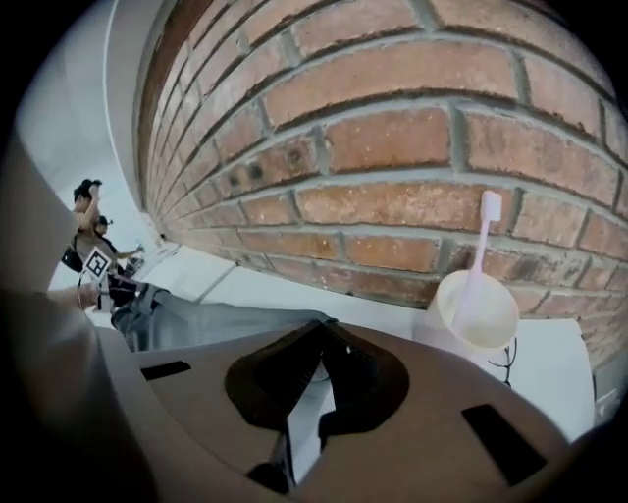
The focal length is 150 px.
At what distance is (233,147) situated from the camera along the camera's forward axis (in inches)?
6.63

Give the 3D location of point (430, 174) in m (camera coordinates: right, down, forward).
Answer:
(0.091, -0.064, 0.098)

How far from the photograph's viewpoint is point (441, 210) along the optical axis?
11.0 centimetres

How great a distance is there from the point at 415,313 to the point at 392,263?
90 mm

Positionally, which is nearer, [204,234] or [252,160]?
[252,160]

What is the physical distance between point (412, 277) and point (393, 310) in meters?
0.06

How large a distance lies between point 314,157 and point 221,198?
230 mm

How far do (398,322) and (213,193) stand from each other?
16.12 inches

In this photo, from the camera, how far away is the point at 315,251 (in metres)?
0.22

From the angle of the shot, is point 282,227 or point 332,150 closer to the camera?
point 332,150

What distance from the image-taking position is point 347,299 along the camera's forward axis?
23.5cm

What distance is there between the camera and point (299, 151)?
5.43 inches

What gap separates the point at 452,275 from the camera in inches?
4.49

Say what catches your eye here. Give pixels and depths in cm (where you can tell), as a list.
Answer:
- pale pink cup [476, 309]
- cloth [217, 319]: 24.9 cm

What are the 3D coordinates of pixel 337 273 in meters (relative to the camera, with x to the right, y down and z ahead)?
(0.025, 0.034, 0.227)

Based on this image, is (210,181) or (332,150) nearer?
(332,150)

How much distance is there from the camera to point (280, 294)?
0.28 meters

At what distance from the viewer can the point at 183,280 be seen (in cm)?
41.3
